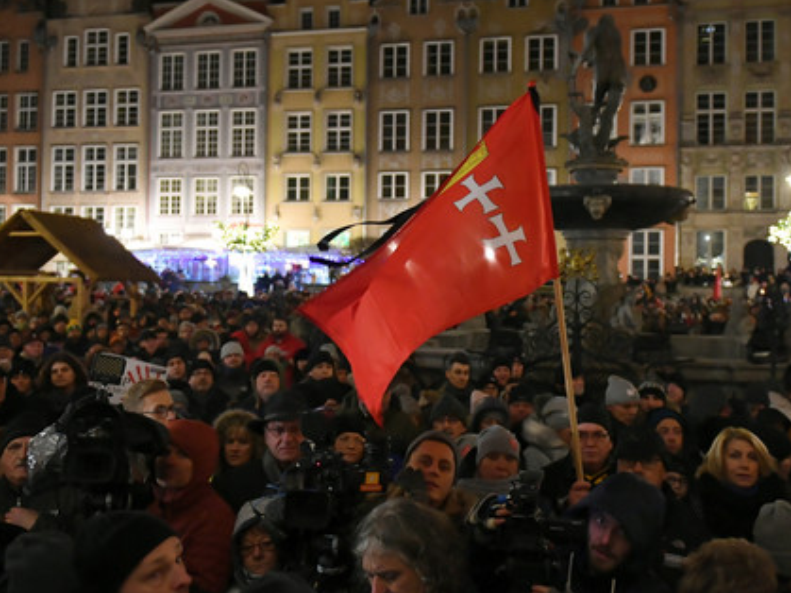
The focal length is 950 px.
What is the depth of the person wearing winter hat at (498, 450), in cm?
452.0
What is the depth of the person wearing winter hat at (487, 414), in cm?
604.3
